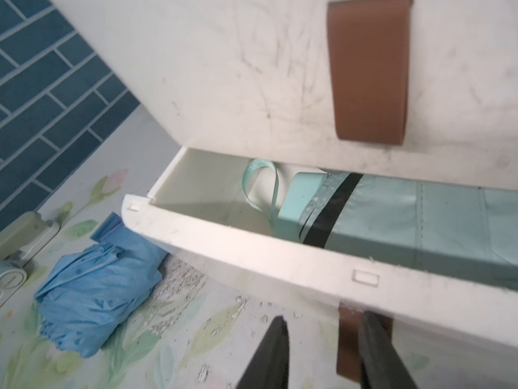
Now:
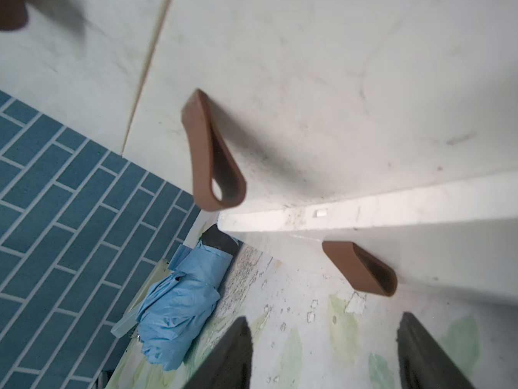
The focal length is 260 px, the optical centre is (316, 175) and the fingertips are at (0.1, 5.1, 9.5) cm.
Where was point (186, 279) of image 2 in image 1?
[125, 256]
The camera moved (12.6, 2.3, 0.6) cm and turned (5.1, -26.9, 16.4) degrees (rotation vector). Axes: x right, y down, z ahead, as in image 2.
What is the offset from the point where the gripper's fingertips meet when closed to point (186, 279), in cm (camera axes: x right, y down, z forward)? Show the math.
In image 1: (125, 256)
Lens distortion: small
With the camera's turn undone = (125, 256) rotated by (-5.1, 26.9, -16.4) degrees = (296, 294)
Disparity in x = 296 − 186 = 110 px
Pixels from centre = 296 − 316 = -20 px
Depth = (focal length × move right − pixels from centre × move ahead) ÷ disparity = (260 × 12.6 − (-20) × 0.6) ÷ 110 = (3276 − (-12)) ÷ 110 = 3288 ÷ 110 = 29.9 cm
Right of the camera ≈ -15.1 cm
Down from the camera ≈ 11.1 cm
From the fingertips = (right, down, depth) − fingertips = (-15.1, 11.1, 29.9) − (0.1, 5.1, 9.5) = (-15.2, 6.0, 20.4) cm
If I closed now, would that point be between the fingertips? no
